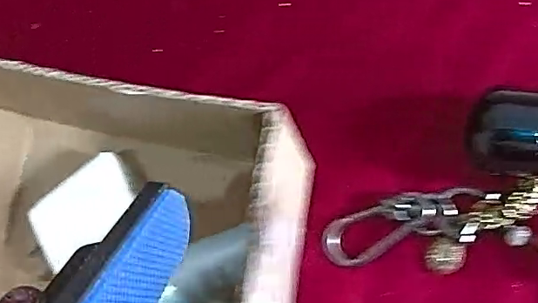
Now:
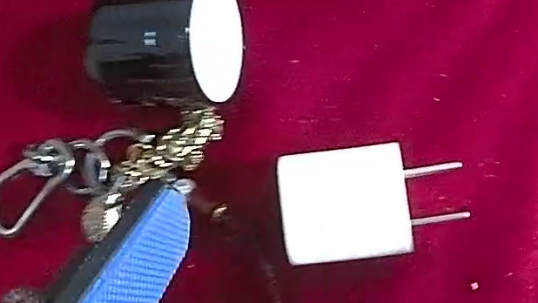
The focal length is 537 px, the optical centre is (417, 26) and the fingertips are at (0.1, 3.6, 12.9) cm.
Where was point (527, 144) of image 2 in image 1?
out of view
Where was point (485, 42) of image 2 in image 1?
out of view
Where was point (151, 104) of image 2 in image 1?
[498, 174]
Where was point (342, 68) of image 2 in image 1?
out of view
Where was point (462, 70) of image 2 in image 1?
out of view
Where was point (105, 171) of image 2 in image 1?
[451, 217]
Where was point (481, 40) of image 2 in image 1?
out of view
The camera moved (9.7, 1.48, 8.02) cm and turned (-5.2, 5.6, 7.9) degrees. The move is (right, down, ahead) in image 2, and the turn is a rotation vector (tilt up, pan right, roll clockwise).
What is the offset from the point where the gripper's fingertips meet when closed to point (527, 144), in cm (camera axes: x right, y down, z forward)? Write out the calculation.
Same point in image 1: out of view, so can't triangulate
Estimated depth ≈ 15.0 cm
Right of the camera ≈ 3.2 cm
Down from the camera ≈ 3.4 cm
Offset = (right, down, depth) − fingertips = (3.2, 3.4, 15.0) − (0.1, 3.6, 12.9) = (3.1, -0.2, 2.1) cm
Between the fingers? no
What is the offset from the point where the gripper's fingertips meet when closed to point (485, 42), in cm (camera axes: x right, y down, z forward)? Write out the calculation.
Same point in image 1: out of view, so can't triangulate
Estimated depth ≈ 16.2 cm
Right of the camera = (x − centre x) × depth ÷ focal length = (485 − 417) × 16.2 ÷ 537 = 2.1 cm
Down from the camera = (y − centre y) × depth ÷ focal length = (42 − 26) × 16.2 ÷ 537 = 0.5 cm
Offset = (right, down, depth) − fingertips = (2.1, 0.5, 16.2) − (0.1, 3.6, 12.9) = (2.0, -3.1, 3.3) cm
Between the fingers? no
